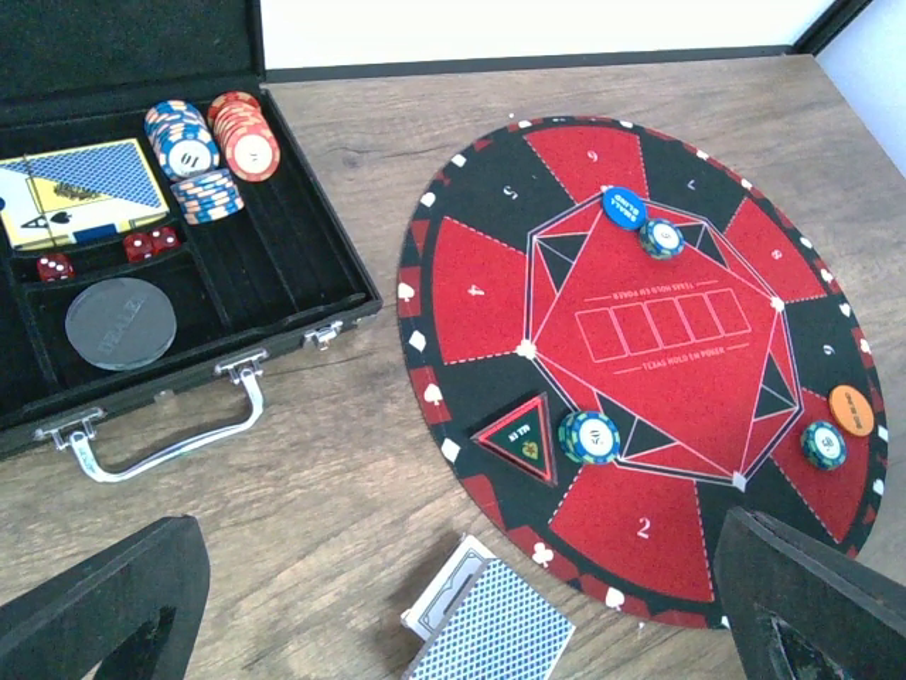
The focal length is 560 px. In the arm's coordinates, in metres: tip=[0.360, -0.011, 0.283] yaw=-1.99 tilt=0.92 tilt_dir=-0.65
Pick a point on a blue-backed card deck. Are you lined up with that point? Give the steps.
Blue-backed card deck: at (79, 194)
Where the gripper would land if lowered straight down: (331, 595)
Error right in the image ≈ -0.186 m
Error up in the image ≈ 0.237 m
Image right, in the arm's axes = (cos(yaw), sin(yaw)) = (cos(-1.99), sin(-1.99)) = (-0.407, -0.913)
Image up, in the arm's axes = (-sin(yaw), cos(yaw)) = (0.913, -0.407)
Move = error right · image right + error up · image up = -0.186 · (-0.407, -0.913) + 0.237 · (0.913, -0.407) = (0.292, 0.073) m
Goal = tip + move = (0.360, -0.011) + (0.292, 0.073) = (0.652, 0.062) m
Length of the move = √(0.292² + 0.073²) = 0.301 m
Lined up (within 0.02 m)? 0.301 ≥ 0.02, so no
